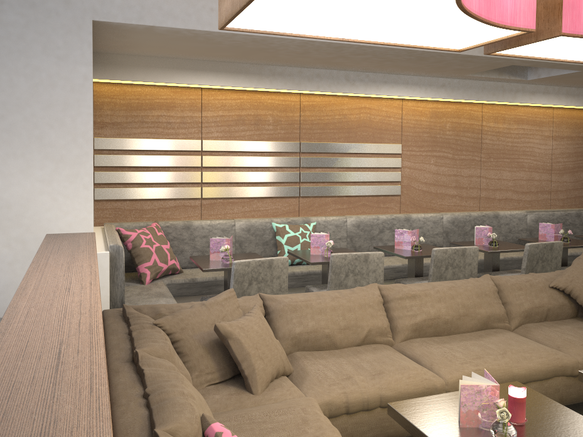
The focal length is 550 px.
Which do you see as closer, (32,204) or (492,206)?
(32,204)

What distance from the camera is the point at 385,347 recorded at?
2.98 meters

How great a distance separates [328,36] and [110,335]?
1.58 m

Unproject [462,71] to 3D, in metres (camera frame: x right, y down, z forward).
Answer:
(1.54, -1.32, 4.89)

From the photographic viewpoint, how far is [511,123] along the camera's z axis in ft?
19.2

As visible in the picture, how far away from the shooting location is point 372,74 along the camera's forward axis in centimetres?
503

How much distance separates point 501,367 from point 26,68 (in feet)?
9.77

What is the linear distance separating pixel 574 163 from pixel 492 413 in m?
5.00

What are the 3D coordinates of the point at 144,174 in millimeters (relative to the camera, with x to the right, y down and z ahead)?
(-1216, -366, 4605)

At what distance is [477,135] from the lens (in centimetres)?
572

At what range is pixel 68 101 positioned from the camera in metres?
3.18

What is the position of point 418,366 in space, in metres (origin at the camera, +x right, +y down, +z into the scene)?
(0.61, 0.71, 2.72)

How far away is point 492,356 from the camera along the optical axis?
9.34ft

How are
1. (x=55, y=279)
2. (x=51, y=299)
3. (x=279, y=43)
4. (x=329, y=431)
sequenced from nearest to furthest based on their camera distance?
(x=51, y=299) < (x=55, y=279) < (x=329, y=431) < (x=279, y=43)

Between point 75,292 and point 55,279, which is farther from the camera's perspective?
point 55,279

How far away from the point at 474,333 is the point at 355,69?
2.60 metres

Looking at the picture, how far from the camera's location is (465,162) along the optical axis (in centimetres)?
570

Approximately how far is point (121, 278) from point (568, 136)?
513 centimetres

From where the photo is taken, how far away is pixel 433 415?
217 cm

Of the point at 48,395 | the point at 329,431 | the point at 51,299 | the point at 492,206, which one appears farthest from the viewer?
the point at 492,206

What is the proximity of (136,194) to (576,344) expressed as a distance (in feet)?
11.0

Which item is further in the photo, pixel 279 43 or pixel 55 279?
pixel 279 43

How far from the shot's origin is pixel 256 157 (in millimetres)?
4913
